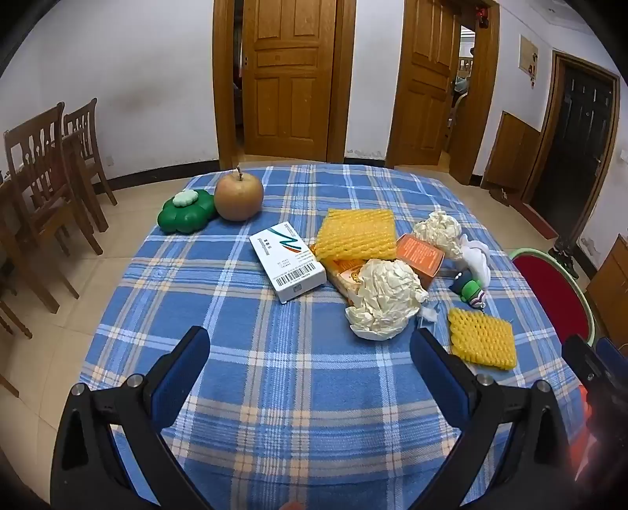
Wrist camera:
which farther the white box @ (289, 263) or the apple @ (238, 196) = The apple.
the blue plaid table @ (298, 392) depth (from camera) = 159 millimeters.
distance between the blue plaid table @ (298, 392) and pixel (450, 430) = 126 millimeters.
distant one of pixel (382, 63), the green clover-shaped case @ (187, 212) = Pixel (382, 63).
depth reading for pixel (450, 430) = 129 millimeters.
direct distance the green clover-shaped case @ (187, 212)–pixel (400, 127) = 1917 millimeters.
